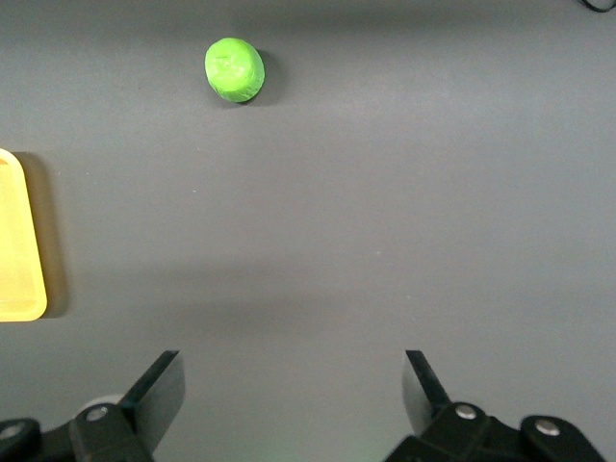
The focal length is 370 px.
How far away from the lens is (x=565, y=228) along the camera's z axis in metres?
0.549

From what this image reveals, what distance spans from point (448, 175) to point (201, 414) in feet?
1.830

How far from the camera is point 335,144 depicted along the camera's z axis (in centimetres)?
53.4

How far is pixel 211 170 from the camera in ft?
1.793

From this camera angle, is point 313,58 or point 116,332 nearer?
point 313,58

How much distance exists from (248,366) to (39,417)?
1.257 feet

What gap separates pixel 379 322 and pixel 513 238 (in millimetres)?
239

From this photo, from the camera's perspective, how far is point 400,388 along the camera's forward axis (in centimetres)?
61.1

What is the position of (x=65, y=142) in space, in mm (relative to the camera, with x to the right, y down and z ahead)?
(-360, -132, 544)

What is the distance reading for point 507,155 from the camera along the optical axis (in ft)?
1.739

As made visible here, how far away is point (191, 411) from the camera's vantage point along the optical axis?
631mm

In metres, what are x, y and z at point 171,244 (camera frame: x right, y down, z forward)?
(-0.213, 0.019, 0.571)

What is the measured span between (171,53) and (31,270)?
0.404 m

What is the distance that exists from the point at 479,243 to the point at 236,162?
38.2 centimetres

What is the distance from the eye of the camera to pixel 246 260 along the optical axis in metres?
0.573

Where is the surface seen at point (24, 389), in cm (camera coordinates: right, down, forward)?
(-48.8, 26.8, 63.0)

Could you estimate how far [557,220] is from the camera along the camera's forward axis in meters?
0.547

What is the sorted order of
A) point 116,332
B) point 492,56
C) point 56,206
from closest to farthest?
point 492,56
point 56,206
point 116,332

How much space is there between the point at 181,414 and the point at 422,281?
46.2 centimetres

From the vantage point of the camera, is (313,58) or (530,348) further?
(530,348)

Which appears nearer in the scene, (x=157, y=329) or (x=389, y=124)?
(x=389, y=124)

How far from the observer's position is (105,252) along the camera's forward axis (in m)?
0.577

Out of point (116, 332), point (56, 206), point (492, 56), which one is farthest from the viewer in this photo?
point (116, 332)
